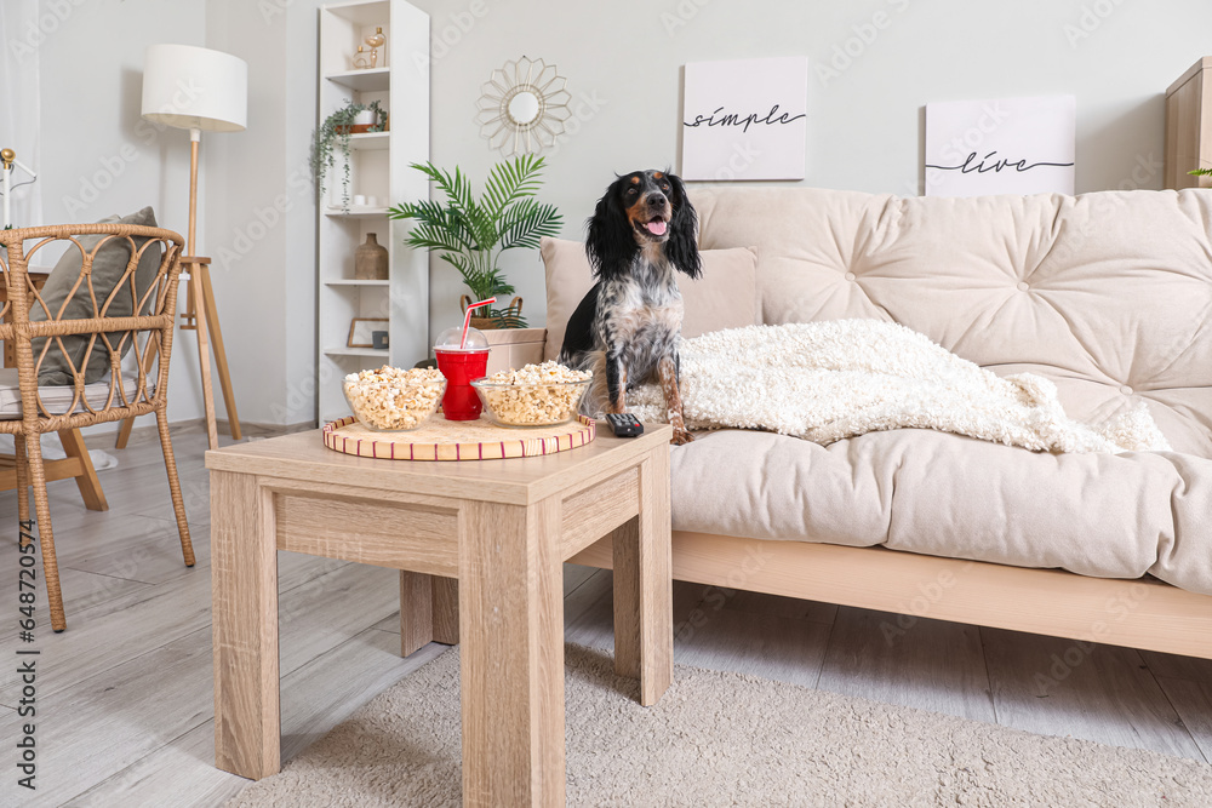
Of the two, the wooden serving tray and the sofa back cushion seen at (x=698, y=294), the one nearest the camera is the wooden serving tray.
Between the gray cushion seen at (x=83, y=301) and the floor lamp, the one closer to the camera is the gray cushion.
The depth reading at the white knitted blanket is 6.2 feet.
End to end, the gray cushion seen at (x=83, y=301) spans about 1.4 feet.
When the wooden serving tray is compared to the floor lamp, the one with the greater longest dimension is the floor lamp.
